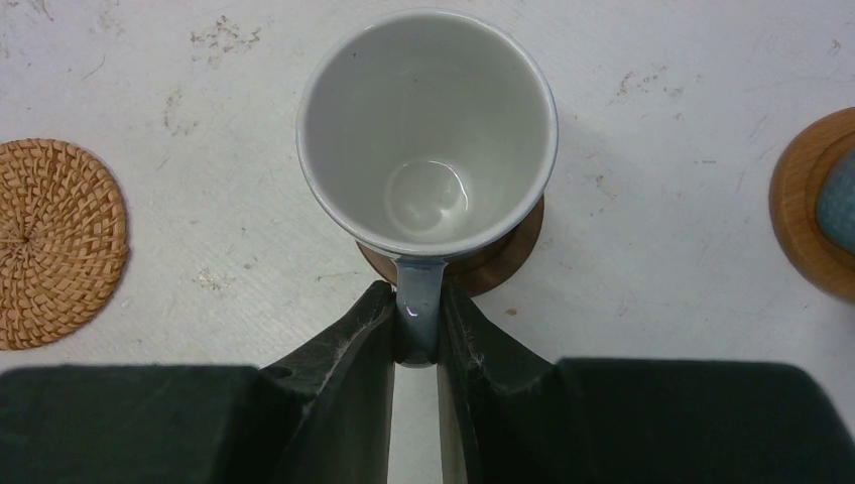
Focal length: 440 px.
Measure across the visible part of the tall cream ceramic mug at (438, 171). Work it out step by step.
Real size: about 6.4 cm
Opposite edges: (340, 224), (554, 110)
Size in the image = sqrt((554 - 340)^2 + (224 - 110)^2) = 242 px
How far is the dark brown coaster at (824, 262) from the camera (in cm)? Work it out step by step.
Real size: about 7.2 cm
Opposite edges: (812, 124), (812, 282)
Size in the image = 282 - 124 = 158 px
Distance from the camera = focal length * real size / size in the image = 440 * 7.2 / 158 = 20.1 cm
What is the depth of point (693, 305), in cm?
19.5
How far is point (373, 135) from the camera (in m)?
0.14
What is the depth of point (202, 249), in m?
0.21
